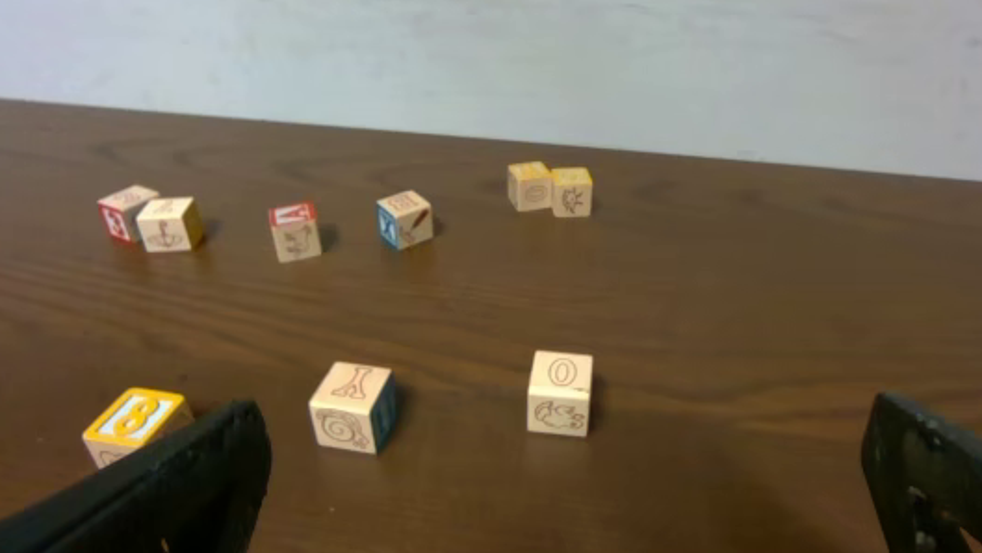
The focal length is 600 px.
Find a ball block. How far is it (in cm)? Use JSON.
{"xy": [355, 403], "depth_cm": 27.7}
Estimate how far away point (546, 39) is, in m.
0.559
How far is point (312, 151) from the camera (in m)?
0.582
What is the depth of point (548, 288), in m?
0.404
